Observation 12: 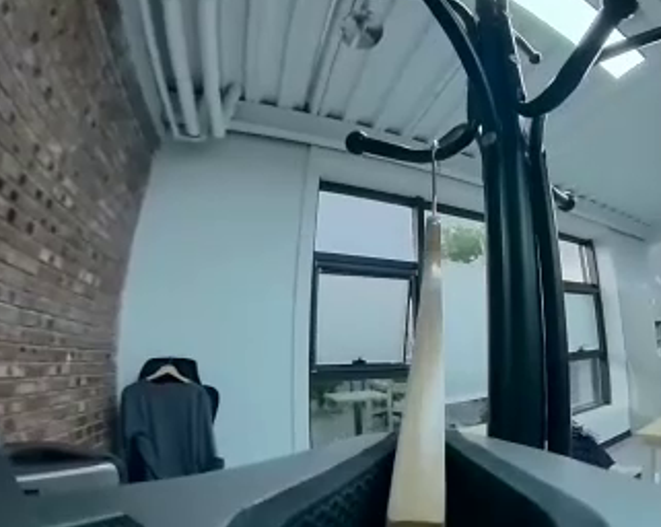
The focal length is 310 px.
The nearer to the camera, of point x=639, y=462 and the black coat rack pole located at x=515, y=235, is the black coat rack pole located at x=515, y=235.
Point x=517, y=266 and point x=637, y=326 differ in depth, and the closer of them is point x=517, y=266.
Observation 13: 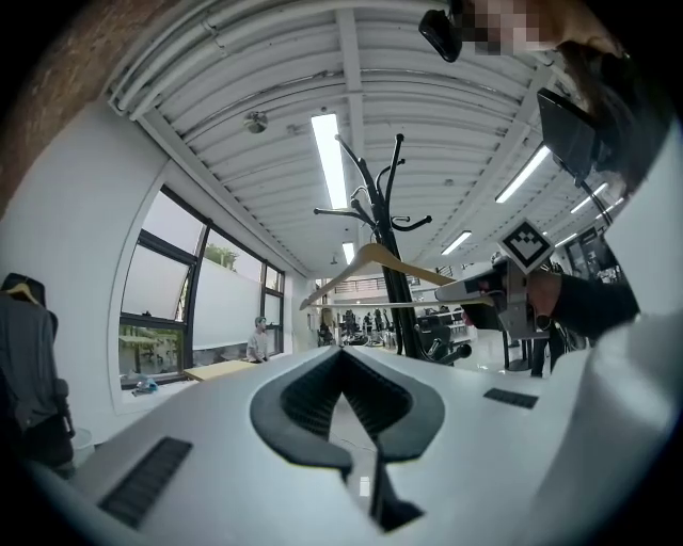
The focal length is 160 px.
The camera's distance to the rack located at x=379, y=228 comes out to 0.44 m.
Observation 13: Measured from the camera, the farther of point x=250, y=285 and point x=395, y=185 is point x=250, y=285.
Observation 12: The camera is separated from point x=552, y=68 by 1.41 m.
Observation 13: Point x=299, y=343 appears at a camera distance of 3.93 m.
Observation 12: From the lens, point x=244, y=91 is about 2.09 m away.
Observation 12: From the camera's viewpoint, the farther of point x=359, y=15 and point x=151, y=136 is point x=151, y=136.
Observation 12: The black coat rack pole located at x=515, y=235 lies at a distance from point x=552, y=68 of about 2.11 m.
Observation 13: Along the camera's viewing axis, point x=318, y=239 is 3.47 m out.
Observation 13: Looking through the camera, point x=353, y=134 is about 1.24 m away.
